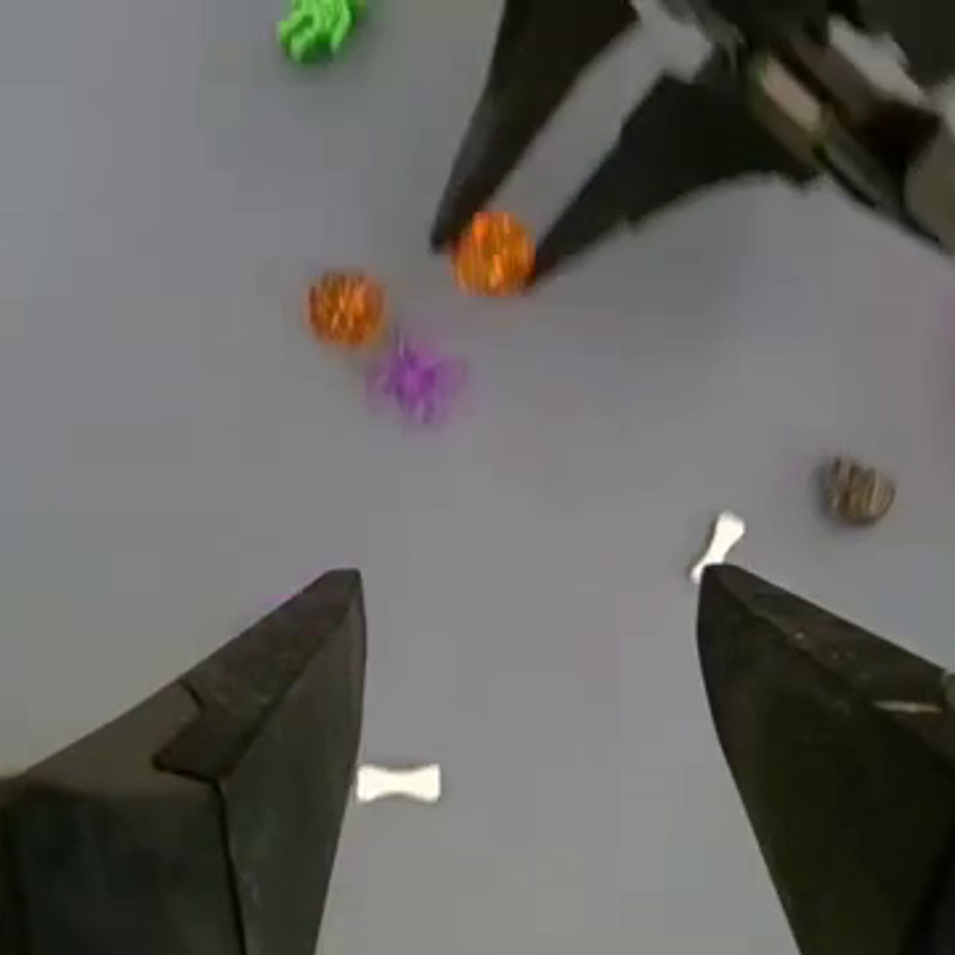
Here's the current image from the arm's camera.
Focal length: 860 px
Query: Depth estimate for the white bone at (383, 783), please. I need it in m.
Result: About 0.255 meters.
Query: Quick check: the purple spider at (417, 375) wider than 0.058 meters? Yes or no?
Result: No.
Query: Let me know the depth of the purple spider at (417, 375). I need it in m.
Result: About 0.267 meters.
